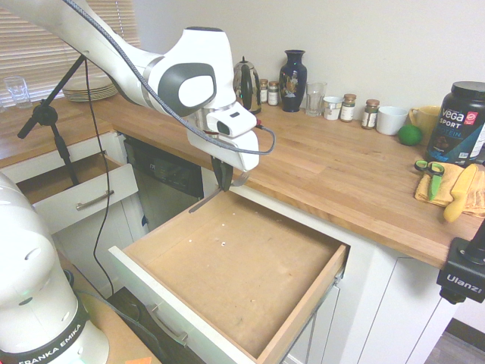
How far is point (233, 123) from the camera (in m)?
0.544
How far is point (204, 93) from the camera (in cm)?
48.9
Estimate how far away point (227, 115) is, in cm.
55.8
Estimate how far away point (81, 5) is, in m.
0.352
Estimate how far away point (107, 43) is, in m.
0.468
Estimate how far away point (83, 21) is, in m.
0.419
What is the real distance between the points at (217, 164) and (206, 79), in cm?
22.4
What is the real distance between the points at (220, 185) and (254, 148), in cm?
16.4
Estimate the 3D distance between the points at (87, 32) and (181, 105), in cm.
16.7
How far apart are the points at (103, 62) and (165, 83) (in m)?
0.119
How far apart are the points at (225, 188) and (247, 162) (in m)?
0.142
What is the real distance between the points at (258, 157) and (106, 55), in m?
0.315
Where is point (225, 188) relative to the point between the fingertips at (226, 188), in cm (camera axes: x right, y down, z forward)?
-0.1, 0.0, -1.7
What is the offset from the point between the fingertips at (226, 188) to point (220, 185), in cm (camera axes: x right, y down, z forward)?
-1.2, -0.7, -1.1
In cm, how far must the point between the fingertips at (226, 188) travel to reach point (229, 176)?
4.2
